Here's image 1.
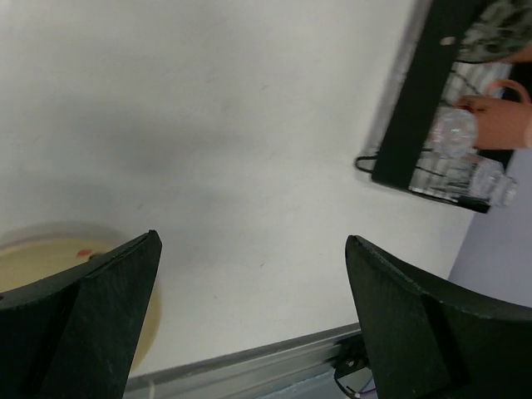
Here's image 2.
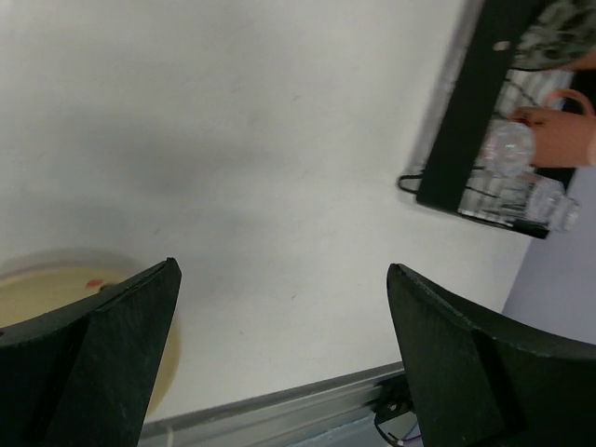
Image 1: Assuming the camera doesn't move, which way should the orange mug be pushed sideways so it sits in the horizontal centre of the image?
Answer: left
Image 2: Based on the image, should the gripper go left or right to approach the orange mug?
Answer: right
